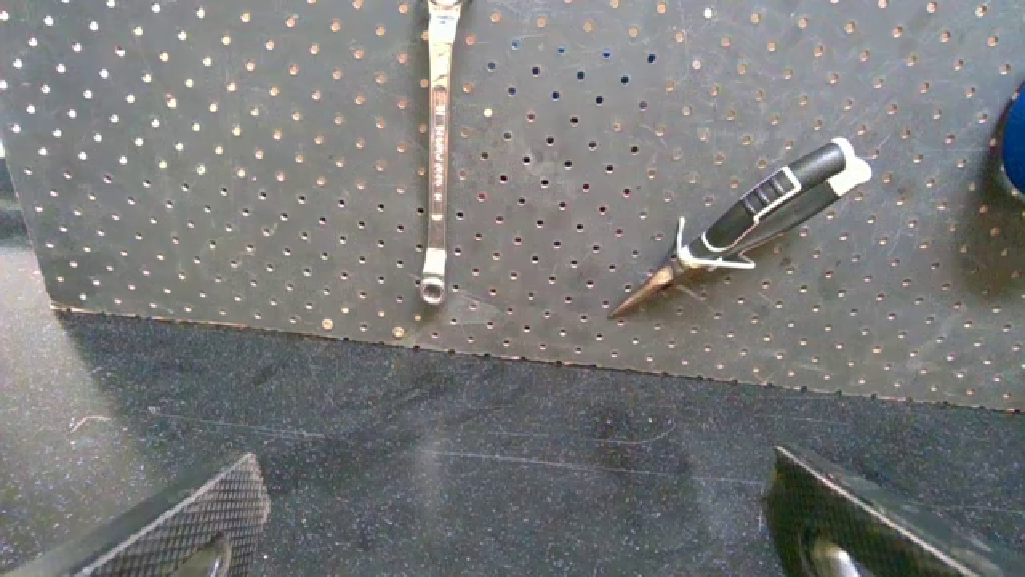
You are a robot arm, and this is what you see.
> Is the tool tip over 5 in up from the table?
Yes
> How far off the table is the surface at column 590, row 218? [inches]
Its height is 4.4 in.
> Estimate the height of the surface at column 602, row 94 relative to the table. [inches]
It's 7.3 in up.
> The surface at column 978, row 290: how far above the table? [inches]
Its height is 3.5 in.
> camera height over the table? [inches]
The camera is at 9.5 in.
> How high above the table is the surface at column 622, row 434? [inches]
It's 0.0 in up.
